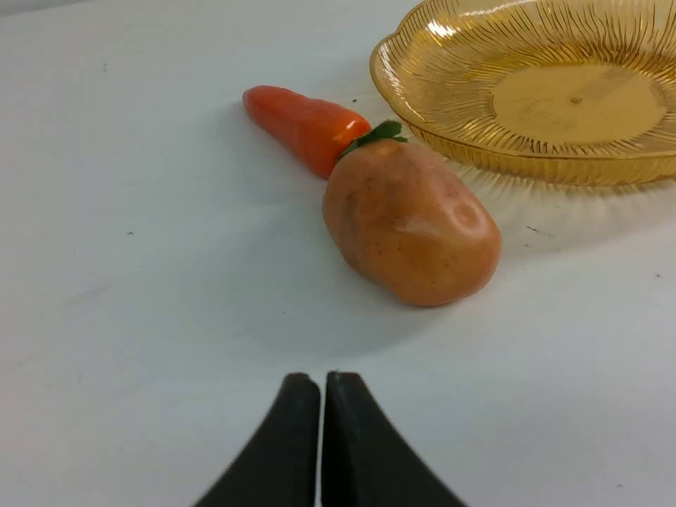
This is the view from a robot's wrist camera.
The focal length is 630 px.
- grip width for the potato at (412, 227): 6 cm
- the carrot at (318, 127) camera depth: 35 cm
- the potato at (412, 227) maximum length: 8 cm
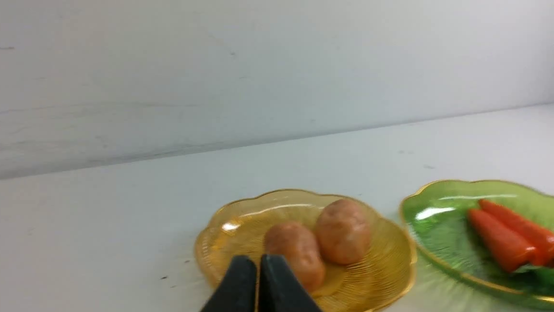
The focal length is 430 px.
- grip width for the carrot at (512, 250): 4 cm
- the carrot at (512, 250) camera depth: 48 cm
